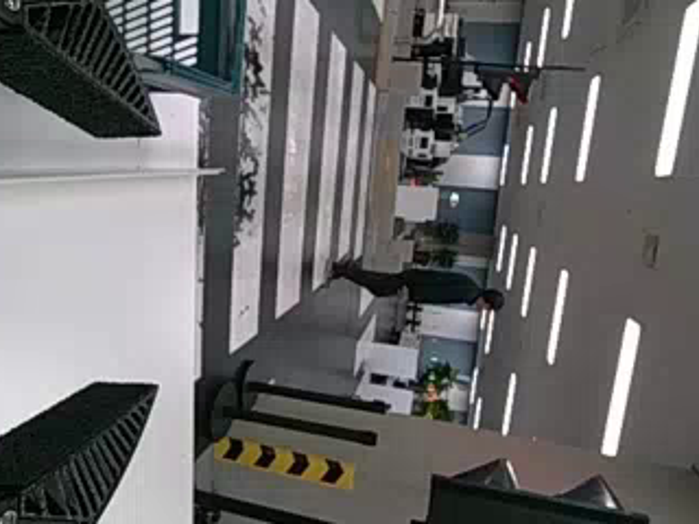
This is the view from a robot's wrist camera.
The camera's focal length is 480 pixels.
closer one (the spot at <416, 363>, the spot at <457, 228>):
The spot at <416, 363>.
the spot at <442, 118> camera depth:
31.2 feet.
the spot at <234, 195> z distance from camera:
8.3 feet.
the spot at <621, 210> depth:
15.0 feet.
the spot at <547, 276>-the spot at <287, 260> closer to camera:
The spot at <287, 260>.
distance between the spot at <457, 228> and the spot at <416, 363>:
23.3 feet.
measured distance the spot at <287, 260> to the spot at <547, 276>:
16.6 feet.
